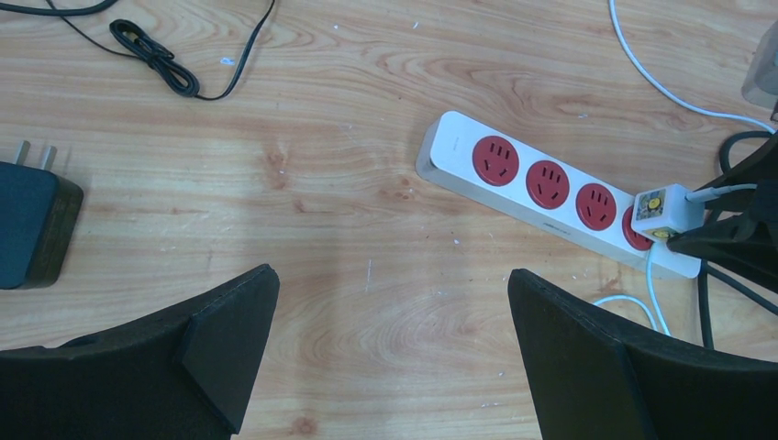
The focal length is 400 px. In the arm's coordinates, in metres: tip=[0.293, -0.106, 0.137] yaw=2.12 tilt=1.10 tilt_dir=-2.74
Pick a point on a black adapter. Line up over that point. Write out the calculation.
Black adapter: pixel (28, 225)
Where the gripper would land: (344, 287)
Error right in the image ≈ -0.167 m
Error up in the image ≈ 0.025 m
Image right, in the arm's axes = (cos(yaw), sin(yaw)) = (cos(2.12), sin(2.12)) = (-0.522, 0.853)
Image up, in the arm's axes = (-sin(yaw), cos(yaw)) = (-0.853, -0.522)
Move = error right × image right + error up × image up = -0.167 × (-0.522, 0.853) + 0.025 × (-0.853, -0.522) = (0.066, -0.156) m
Goal = tip + move = (0.293, -0.106) + (0.066, -0.156) = (0.359, -0.262) m
Distance to move = √(0.066² + (-0.156)²) = 0.169 m
Lined up to begin with (within 0.02 m)? 0.169 ≥ 0.02, so no
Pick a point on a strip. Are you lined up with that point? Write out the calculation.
Strip: pixel (453, 148)
Where the gripper would land: (344, 287)
Error right in the image ≈ 0.066 m
Error up in the image ≈ 0.097 m
Image right, in the arm's axes = (cos(yaw), sin(yaw)) = (cos(2.12), sin(2.12)) = (-0.522, 0.853)
Image up, in the arm's axes = (-sin(yaw), cos(yaw)) = (-0.853, -0.522)
Move = error right × image right + error up × image up = 0.066 × (-0.522, 0.853) + 0.097 × (-0.853, -0.522) = (-0.117, 0.006) m
Goal = tip + move = (0.293, -0.106) + (-0.117, 0.006) = (0.176, -0.100) m
Distance to move = √((-0.117)² + 0.006²) = 0.117 m
Lined up (within 0.02 m)? 0.117 ≥ 0.02, so no
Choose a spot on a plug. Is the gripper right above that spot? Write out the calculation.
Plug: pixel (664, 209)
Where the gripper would land: (344, 287)
Error right in the image ≈ 0.216 m
Error up in the image ≈ 0.059 m
Image right, in the arm's axes = (cos(yaw), sin(yaw)) = (cos(2.12), sin(2.12)) = (-0.522, 0.853)
Image up, in the arm's axes = (-sin(yaw), cos(yaw)) = (-0.853, -0.522)
Move = error right × image right + error up × image up = 0.216 × (-0.522, 0.853) + 0.059 × (-0.853, -0.522) = (-0.163, 0.153) m
Goal = tip + move = (0.293, -0.106) + (-0.163, 0.153) = (0.130, 0.047) m
Distance to move = √((-0.163)² + 0.153²) = 0.224 m
Lined up (within 0.02 m)? 0.224 ≥ 0.02, so no
